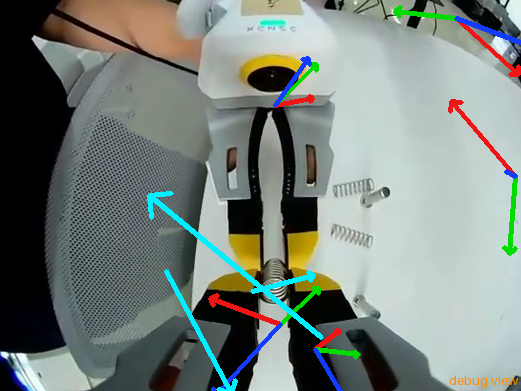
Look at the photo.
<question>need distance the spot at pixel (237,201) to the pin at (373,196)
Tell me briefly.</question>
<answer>15.5 centimetres or so.</answer>
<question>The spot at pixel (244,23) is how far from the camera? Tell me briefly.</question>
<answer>The spot at pixel (244,23) sits about 5.8 centimetres away.</answer>
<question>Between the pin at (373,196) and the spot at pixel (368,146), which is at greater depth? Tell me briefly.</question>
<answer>Farther: the spot at pixel (368,146)</answer>
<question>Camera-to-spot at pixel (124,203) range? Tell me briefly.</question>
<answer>That's 20.6 centimetres.</answer>
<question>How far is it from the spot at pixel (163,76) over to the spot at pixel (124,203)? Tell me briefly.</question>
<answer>They're about 16.3 centimetres apart.</answer>
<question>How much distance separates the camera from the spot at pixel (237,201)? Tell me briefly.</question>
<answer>Maybe 13.1 centimetres.</answer>
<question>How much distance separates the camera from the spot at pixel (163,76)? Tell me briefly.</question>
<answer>Estimated at 21.4 centimetres.</answer>
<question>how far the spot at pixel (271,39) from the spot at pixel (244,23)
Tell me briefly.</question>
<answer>Straight line: 1.2 centimetres.</answer>
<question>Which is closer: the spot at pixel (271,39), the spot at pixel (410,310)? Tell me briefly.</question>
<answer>That would be the spot at pixel (271,39).</answer>
